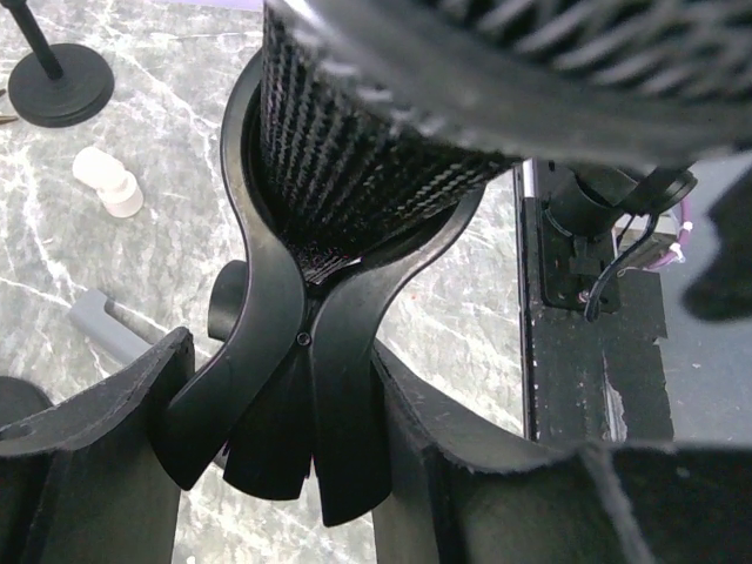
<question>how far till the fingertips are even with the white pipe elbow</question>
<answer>278 mm</answer>
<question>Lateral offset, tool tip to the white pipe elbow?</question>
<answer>Left by 174 mm</answer>
